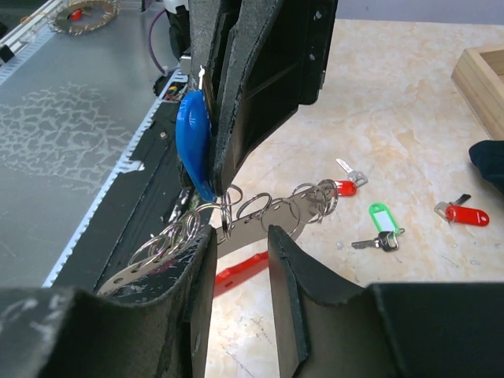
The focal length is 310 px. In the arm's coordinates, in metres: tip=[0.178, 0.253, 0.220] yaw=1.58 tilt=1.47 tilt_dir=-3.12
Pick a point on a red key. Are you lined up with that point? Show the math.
Red key: pixel (457, 214)
Going straight down, the gripper lands at: (244, 233)
Error right in the picture ≈ 0.238 m
Error up in the picture ≈ 0.116 m
Picture right, in the arm's axes = (cos(yaw), sin(yaw)) = (cos(1.58), sin(1.58)) = (-0.009, 1.000)
Picture up, in the arm's axes = (-sin(yaw), cos(yaw)) = (-1.000, -0.009)
Move = error right * picture right + error up * picture up = 0.238 * (-0.009, 1.000) + 0.116 * (-1.000, -0.009) = (-0.118, 0.237) m
Goal = tip + move = (0.178, 0.253) + (-0.118, 0.237) = (0.060, 0.490) m
Length of the move = sqrt((-0.118)^2 + 0.237^2) = 0.265 m
Lined up (within 0.02 m)? 0.265 >= 0.02, so no
